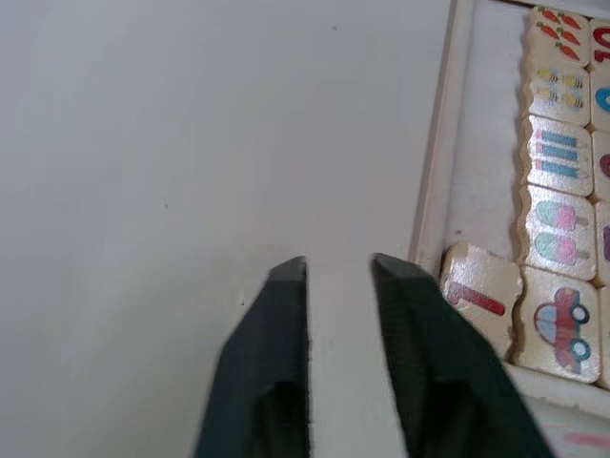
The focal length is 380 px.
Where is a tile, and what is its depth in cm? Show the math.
Location: (556, 317)
Edges: (550, 373), (569, 278)
Size in pixels = √((569 − 550)² + (373 − 278)²) = 97 px
Actual size ≈ 3.6 cm
Distance from the camera = focal length × actual size ÷ size in pixels = 380 × 3.6 ÷ 97 = 14.1 cm
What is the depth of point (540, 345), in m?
0.132
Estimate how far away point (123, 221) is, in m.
0.140
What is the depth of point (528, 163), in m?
0.159
